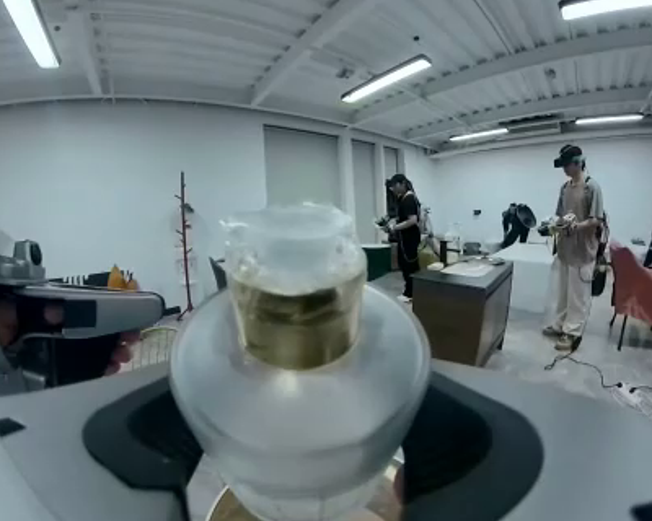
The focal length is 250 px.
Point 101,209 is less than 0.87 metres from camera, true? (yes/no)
No
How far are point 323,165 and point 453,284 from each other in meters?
3.39
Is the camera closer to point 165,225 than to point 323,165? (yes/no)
Yes
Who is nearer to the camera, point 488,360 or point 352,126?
point 488,360
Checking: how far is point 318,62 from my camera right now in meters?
2.27
